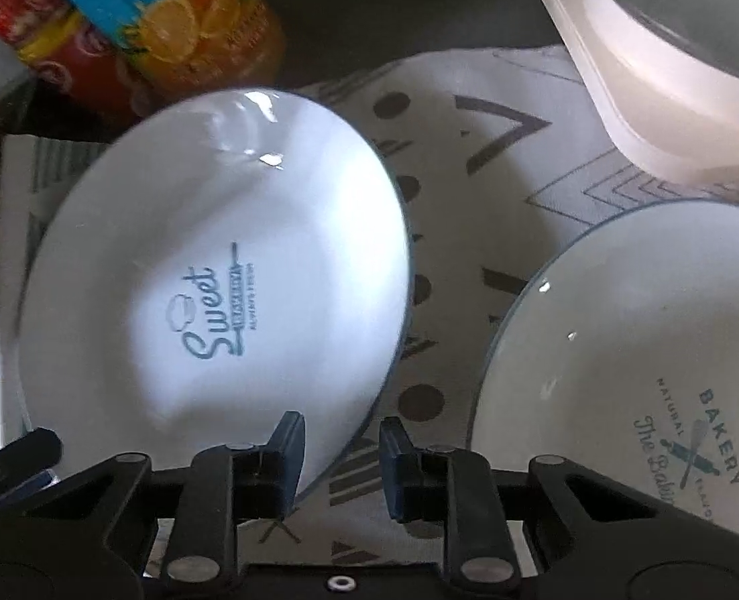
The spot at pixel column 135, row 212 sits 24.4 cm from the camera.
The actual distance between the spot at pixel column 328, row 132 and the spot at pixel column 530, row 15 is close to 13.6 cm.
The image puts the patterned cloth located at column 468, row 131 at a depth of 21.6 cm.
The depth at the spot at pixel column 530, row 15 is 22.9 cm.
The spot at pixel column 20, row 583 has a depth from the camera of 4.3 cm.
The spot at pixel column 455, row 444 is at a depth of 18.4 cm.
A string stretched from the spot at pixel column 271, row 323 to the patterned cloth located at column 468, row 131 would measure 12.4 cm.
